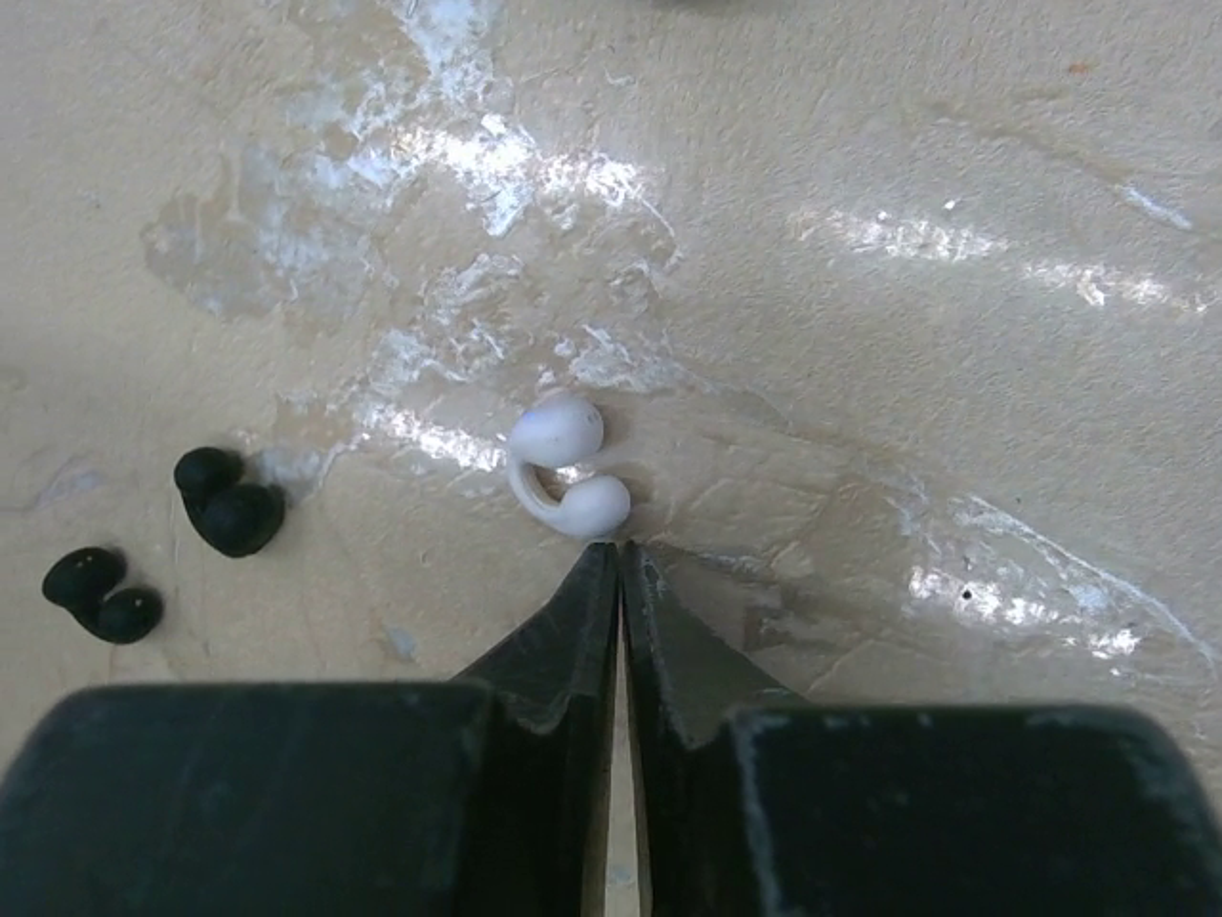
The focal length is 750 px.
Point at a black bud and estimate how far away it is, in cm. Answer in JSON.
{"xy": [86, 574], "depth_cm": 18.2}
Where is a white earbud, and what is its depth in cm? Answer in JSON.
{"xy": [558, 434], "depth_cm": 14.3}
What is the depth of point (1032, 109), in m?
0.12
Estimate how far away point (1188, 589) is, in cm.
12.5
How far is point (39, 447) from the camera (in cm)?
19.3
